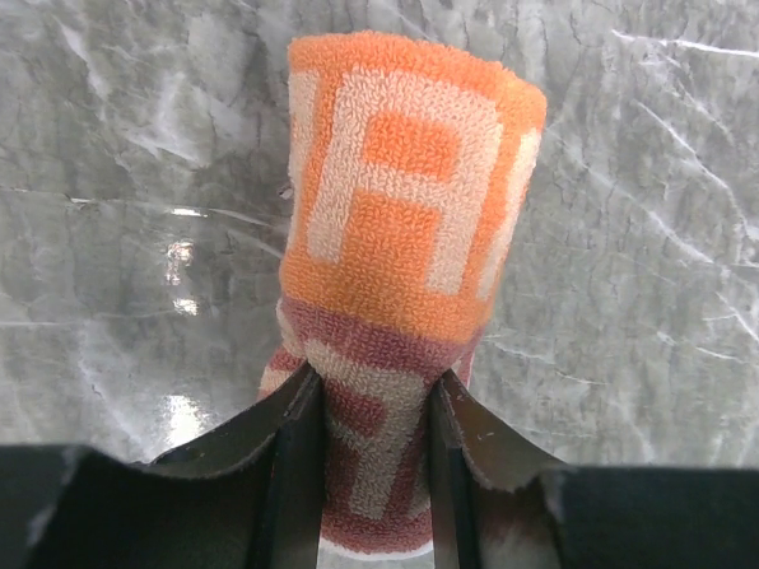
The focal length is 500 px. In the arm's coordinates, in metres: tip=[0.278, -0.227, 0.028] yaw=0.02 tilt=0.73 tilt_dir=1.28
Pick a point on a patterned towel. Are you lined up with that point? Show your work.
Patterned towel: at (417, 134)
Going straight down, the gripper lands at: (382, 367)
Offset right in the image ≈ -0.002 m
Offset up in the image ≈ 0.061 m
Image right, in the arm's axes = (cos(yaw), sin(yaw)) = (cos(0.02), sin(0.02)) = (1.000, 0.020)
Image up, in the arm's axes = (-sin(yaw), cos(yaw)) = (-0.020, 1.000)
Move = offset right × image right + offset up × image up = -0.002 × (1.000, 0.020) + 0.061 × (-0.020, 1.000) = (-0.003, 0.061) m
New position = tip + move = (0.278, -0.227) + (-0.003, 0.061) = (0.275, -0.166) m
Distance to move = √((-0.003)² + 0.061²) = 0.061 m
Lined up (within 0.02 m)? 0.061 ≥ 0.02, so no
